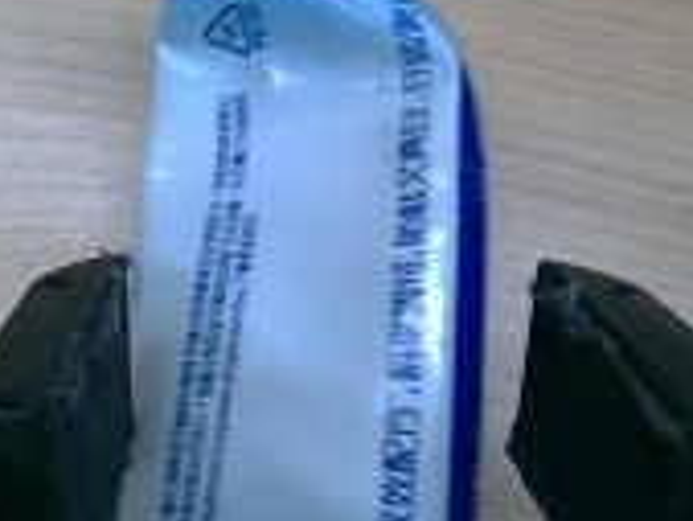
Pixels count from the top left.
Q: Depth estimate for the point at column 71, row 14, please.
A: It's about 14.4 cm away.
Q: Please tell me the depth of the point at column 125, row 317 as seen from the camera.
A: 9.2 cm from the camera.
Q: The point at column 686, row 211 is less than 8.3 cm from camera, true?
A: no
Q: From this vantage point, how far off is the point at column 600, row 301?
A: 9.2 cm from the camera.
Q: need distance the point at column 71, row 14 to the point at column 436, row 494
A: The distance is about 10.2 cm.
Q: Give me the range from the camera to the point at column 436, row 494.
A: I'd estimate 8.6 cm.
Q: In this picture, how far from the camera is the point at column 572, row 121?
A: 15.3 cm, roughly.
